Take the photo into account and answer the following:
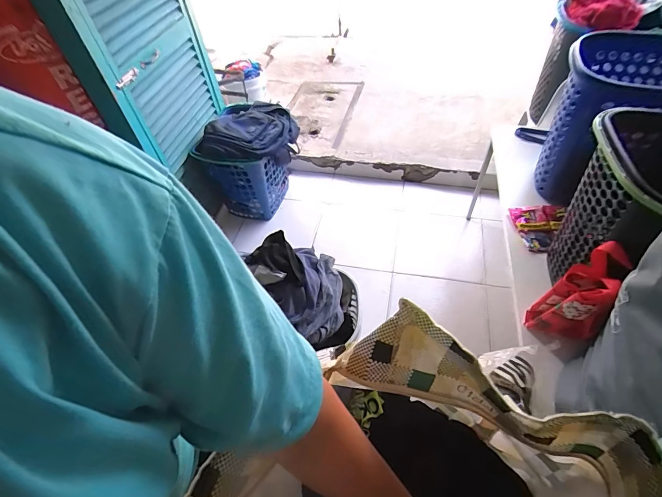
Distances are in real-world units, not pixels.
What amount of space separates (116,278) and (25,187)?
0.048m

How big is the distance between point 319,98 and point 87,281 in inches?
100.07

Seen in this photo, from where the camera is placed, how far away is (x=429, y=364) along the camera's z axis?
42.6 centimetres

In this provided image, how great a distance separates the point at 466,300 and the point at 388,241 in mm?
506

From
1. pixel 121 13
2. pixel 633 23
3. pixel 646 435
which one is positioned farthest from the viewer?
pixel 121 13

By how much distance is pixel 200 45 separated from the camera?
1469 mm

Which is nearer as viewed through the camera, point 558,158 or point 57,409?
point 57,409

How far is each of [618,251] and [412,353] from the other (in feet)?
1.660

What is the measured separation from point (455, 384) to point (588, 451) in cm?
14.8

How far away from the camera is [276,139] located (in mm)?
1485

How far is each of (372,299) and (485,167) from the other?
0.874m

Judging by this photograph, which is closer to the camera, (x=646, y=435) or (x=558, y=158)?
(x=646, y=435)

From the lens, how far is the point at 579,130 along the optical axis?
35.89 inches

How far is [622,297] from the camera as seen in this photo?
534mm

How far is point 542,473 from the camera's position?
1.665ft

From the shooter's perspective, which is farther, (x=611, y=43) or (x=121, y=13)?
(x=121, y=13)

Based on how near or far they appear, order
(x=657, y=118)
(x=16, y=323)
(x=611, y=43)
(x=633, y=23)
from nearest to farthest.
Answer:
(x=16, y=323), (x=657, y=118), (x=611, y=43), (x=633, y=23)

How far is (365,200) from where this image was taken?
6.153ft

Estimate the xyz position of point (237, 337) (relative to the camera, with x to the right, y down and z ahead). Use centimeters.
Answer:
(-5.8, 5.5, 21.8)

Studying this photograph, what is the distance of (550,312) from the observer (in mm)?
747

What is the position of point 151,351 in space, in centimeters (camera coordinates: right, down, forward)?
(-9.3, 5.3, 18.3)

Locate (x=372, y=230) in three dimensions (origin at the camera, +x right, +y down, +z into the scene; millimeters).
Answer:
(216, -94, 1843)

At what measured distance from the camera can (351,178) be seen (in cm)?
194.1
